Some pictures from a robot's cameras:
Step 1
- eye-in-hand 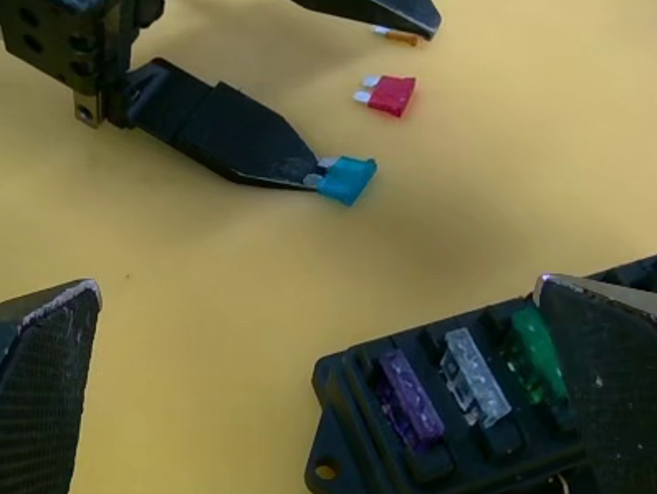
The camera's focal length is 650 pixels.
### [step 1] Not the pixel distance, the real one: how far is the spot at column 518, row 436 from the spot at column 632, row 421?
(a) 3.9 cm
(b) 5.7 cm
(b) 5.7 cm

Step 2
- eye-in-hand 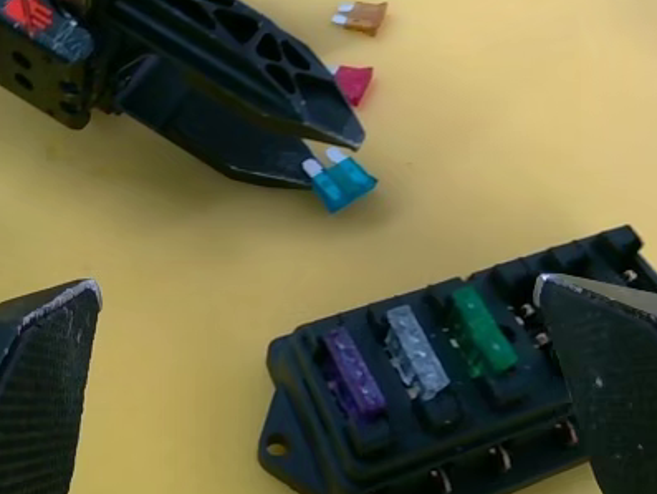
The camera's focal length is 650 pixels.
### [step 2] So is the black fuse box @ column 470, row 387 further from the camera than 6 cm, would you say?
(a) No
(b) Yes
(b) Yes

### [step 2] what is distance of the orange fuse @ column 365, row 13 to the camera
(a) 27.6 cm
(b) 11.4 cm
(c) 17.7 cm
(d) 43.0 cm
(a) 27.6 cm

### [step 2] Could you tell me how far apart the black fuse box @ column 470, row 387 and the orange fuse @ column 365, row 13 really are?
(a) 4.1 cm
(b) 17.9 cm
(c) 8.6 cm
(b) 17.9 cm

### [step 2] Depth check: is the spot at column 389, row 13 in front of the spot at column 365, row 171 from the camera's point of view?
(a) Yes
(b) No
(b) No

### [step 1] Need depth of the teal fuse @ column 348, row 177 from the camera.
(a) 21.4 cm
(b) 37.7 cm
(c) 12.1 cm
(a) 21.4 cm

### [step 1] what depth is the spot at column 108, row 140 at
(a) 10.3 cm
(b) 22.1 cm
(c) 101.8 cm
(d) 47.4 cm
(b) 22.1 cm

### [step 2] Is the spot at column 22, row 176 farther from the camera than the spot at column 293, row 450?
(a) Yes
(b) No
(a) Yes

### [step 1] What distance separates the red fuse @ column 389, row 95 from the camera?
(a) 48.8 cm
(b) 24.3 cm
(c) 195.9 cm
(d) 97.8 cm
(b) 24.3 cm

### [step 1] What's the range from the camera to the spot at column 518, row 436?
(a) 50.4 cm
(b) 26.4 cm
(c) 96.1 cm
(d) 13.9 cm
(d) 13.9 cm

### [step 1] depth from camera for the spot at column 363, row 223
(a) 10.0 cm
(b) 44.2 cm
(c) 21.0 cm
(c) 21.0 cm

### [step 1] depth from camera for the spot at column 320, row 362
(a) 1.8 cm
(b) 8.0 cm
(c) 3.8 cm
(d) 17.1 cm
(d) 17.1 cm

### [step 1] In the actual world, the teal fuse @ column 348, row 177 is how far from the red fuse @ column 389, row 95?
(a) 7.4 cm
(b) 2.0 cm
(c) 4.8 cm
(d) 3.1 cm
(c) 4.8 cm

